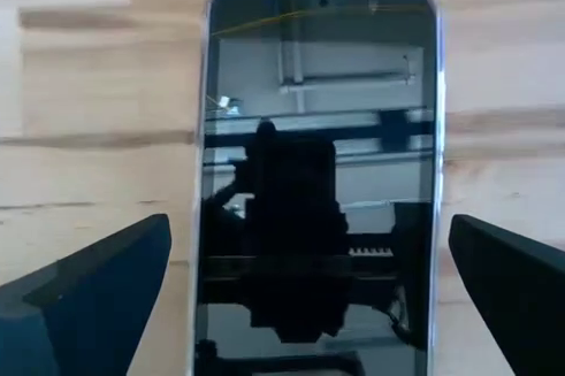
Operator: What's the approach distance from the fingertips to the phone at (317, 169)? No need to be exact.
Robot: 2 cm.
